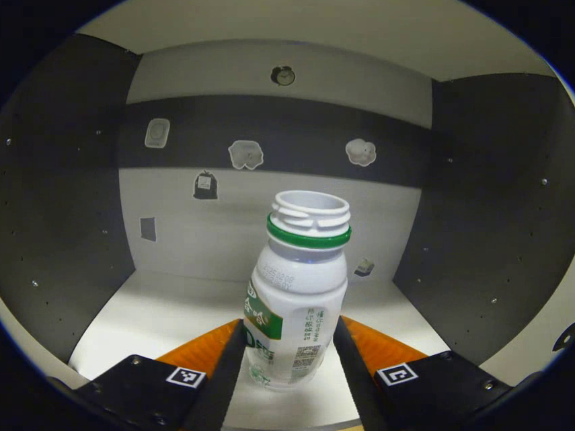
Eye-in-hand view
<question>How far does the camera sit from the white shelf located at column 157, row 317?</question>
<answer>About 22.6 cm</answer>
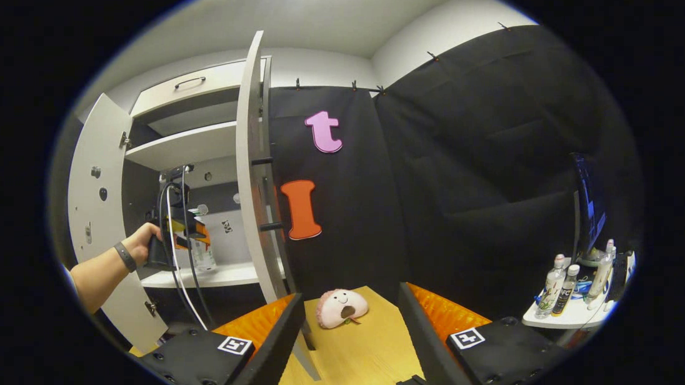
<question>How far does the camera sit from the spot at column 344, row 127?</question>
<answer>About 111.1 cm</answer>
